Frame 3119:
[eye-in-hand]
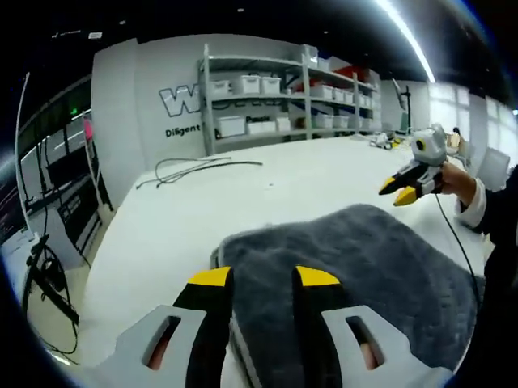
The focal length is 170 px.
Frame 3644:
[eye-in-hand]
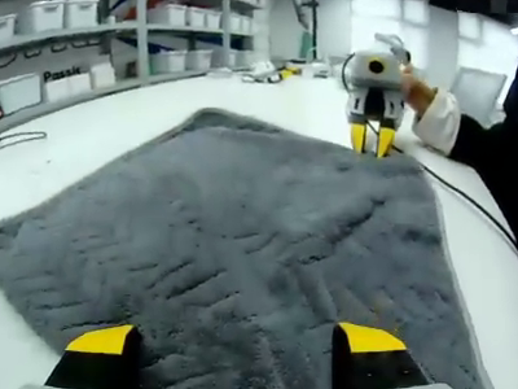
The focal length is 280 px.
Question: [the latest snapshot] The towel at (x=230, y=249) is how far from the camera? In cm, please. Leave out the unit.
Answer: 15.7

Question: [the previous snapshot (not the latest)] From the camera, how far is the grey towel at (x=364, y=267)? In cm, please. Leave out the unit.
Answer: 18.2

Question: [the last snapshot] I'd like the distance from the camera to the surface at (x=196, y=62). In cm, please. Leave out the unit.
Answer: 316.4

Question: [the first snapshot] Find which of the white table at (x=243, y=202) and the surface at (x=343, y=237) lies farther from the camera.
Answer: white table at (x=243, y=202)

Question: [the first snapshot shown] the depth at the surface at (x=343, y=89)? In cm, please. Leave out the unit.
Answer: 317.9

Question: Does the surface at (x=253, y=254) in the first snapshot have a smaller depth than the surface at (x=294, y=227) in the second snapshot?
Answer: No.

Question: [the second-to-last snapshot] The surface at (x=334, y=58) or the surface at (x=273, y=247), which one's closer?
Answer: surface at (x=273, y=247)

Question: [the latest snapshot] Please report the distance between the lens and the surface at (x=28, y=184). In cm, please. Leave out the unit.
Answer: 25.2

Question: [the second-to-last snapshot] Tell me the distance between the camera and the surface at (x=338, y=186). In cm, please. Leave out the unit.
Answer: 43.8

